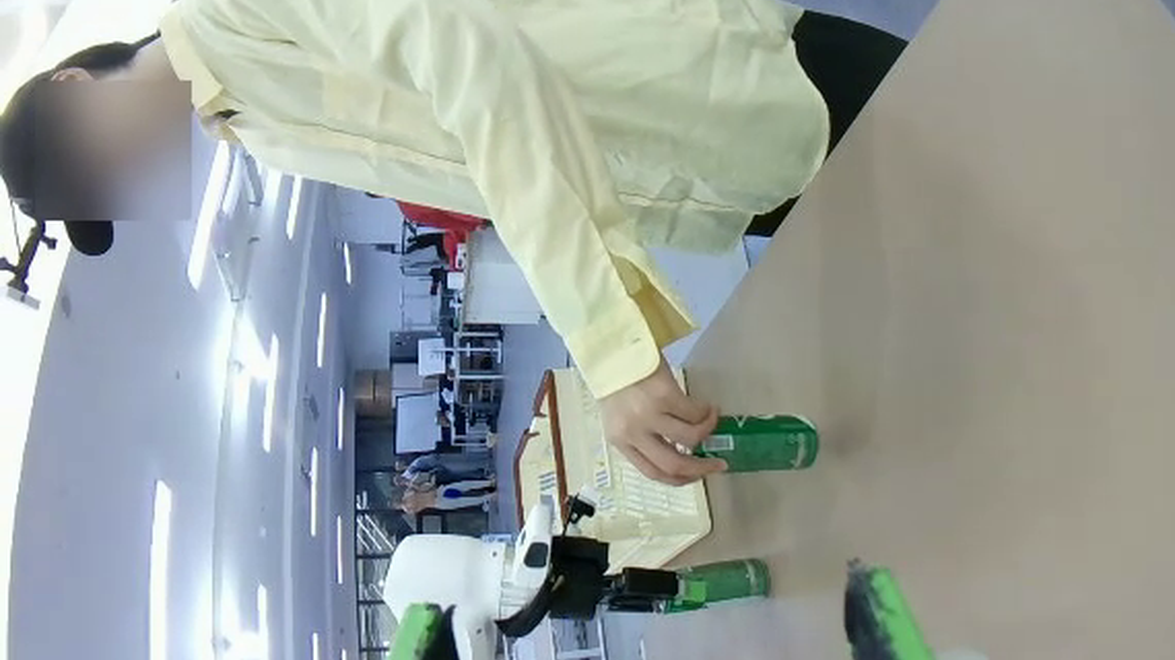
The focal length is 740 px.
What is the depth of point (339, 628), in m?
4.902
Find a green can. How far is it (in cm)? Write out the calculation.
Pixel: (757, 442)
Edge pixels: (756, 415), (756, 471)
Apparent span = 471 − 415 = 56 px
True span ≈ 5.3 cm
Distance = focal length × true span / apparent span = 740 × 5.3 / 56 = 70.0 cm
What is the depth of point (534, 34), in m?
0.679
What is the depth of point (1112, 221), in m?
0.399
